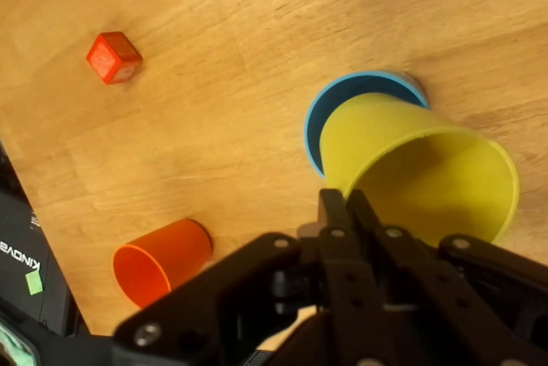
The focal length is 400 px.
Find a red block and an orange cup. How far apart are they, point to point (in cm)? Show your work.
Red block: pixel (114, 59), depth ≈ 38.9 cm
Orange cup: pixel (163, 257), depth ≈ 38.2 cm
Gap in the image plane ≈ 19.6 cm
Depth gap = 38.9 − 38.2 = 0.7 cm
Straight-line distance = √(gap in the image plane² + depth gap²) = √(19.6² + 0.7²) = 19.6 cm
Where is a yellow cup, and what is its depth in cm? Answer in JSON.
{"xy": [432, 172], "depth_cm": 20.5}
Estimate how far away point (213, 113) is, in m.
0.390
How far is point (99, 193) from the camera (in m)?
0.517
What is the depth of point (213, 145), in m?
0.403
